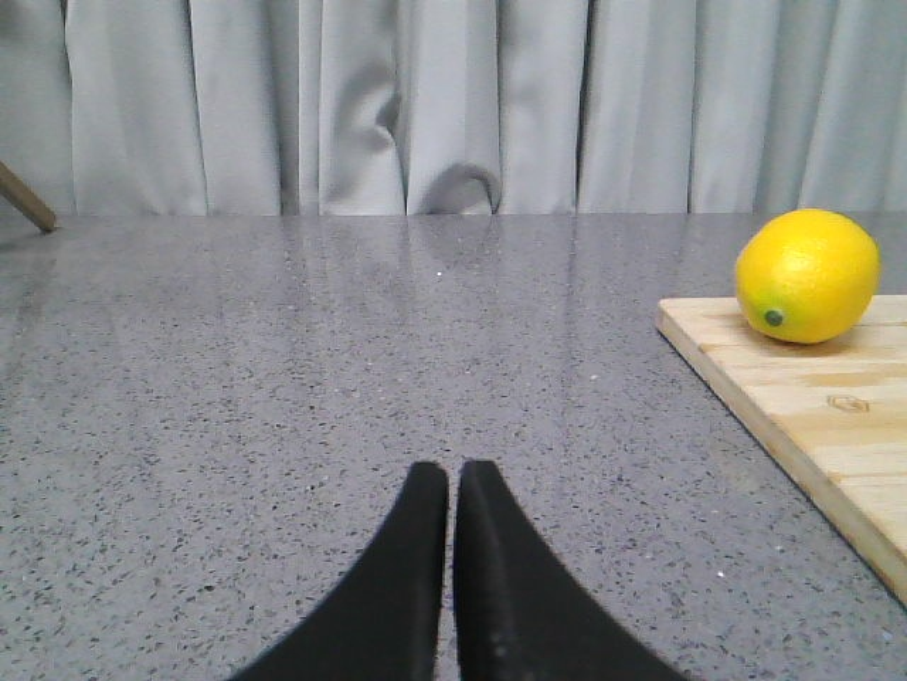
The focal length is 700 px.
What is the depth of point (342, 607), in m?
0.070
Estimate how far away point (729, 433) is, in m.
0.323
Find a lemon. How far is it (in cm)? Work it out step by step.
Position in the image: (808, 270)
Edges: (808, 209), (808, 342)
Size in pixels = 342 − 209 = 133 px
True size ≈ 7.2 cm
Distance = focal length × true size ÷ size in pixels = 700 × 7.2 ÷ 133 = 37.9 cm
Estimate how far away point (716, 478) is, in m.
0.289
